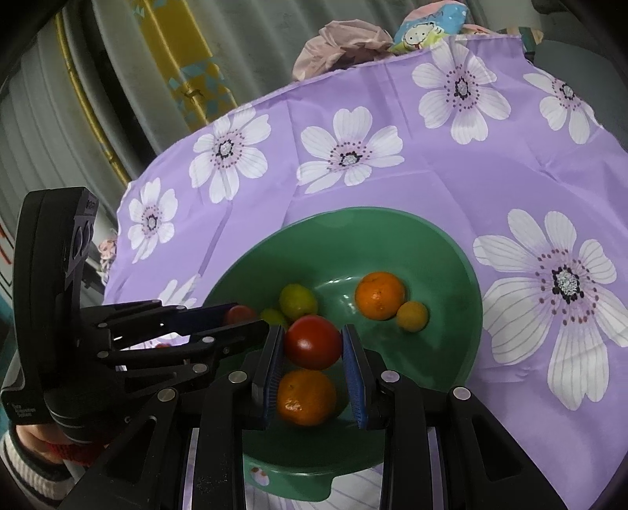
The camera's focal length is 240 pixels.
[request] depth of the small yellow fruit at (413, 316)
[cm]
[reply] approximately 17.7 cm
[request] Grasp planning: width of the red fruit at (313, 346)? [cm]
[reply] approximately 2.7 cm
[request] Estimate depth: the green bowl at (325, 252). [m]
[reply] approximately 0.237 m
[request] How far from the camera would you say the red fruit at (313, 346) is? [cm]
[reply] approximately 10.6 cm
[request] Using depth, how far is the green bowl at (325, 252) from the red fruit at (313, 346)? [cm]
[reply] approximately 14.2 cm
